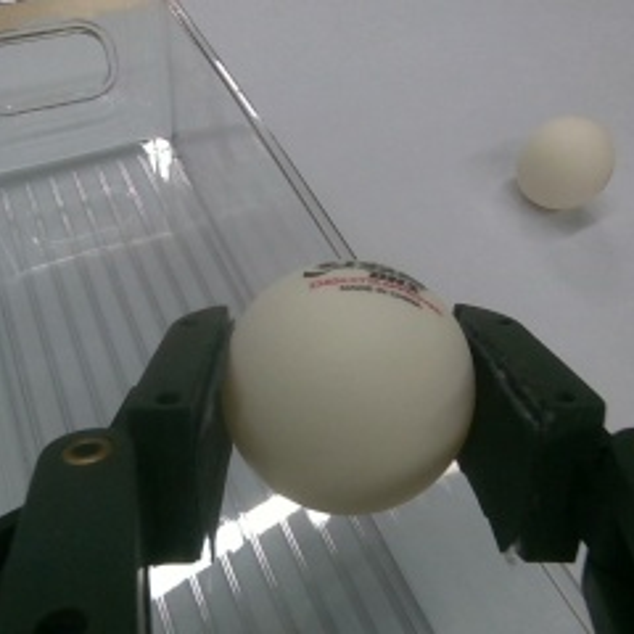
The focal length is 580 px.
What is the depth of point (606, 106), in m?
0.315
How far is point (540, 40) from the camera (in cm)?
34.8
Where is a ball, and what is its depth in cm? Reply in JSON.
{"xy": [566, 162], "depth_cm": 23.7}
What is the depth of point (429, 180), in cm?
27.0
